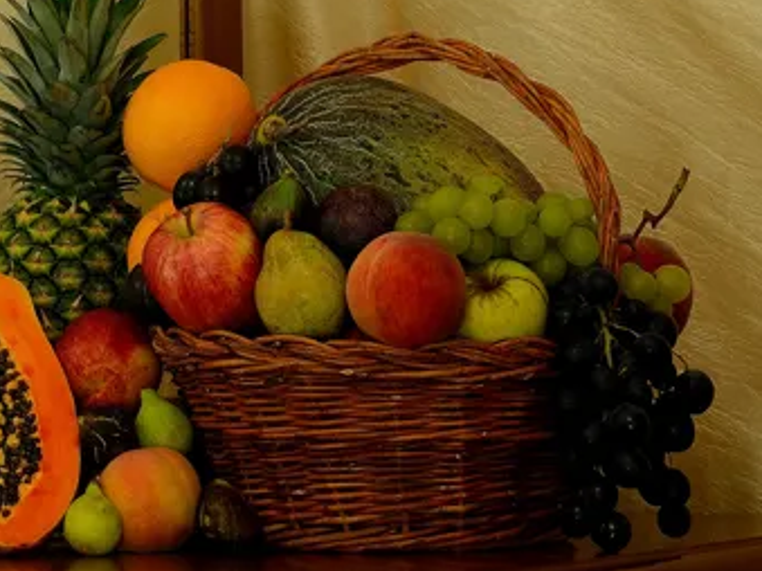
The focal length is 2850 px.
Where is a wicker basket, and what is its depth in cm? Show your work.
Location: (387, 399)
Opposite edges: (315, 547), (549, 88)
Apparent size = √((549 - 315)² + (547 - 88)²) = 515 px
Actual size ≈ 30.4 cm
Distance = focal length · actual size / apparent size = 2850 · 30.4 / 515 = 168.2 cm
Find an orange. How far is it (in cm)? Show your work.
Location: (185, 118)
Opposite edges: (131, 160), (239, 77)
Apparent size = √((239 - 131)² + (160 - 77)²) = 136 px
Actual size ≈ 9.0 cm
Distance = focal length · actual size / apparent size = 2850 · 9.0 / 136 = 188.6 cm
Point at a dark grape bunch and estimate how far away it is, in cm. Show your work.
Location: (621, 410)
Opposite edges: (601, 268), (626, 545)
Apparent size = √((626 - 601)² + (545 - 268)²) = 278 px
Actual size ≈ 16.3 cm
Distance = focal length · actual size / apparent size = 2850 · 16.3 / 278 = 167.1 cm
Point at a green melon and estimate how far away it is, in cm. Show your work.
Location: (381, 140)
Opposite edges: (257, 124), (536, 178)
Apparent size = √((536 - 257)² + (178 - 124)²) = 284 px
Actual size ≈ 18.1 cm
Distance = focal length · actual size / apparent size = 2850 · 18.1 / 284 = 181.6 cm
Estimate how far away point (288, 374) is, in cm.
167.5
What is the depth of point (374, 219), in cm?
171.0
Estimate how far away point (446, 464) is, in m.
1.67
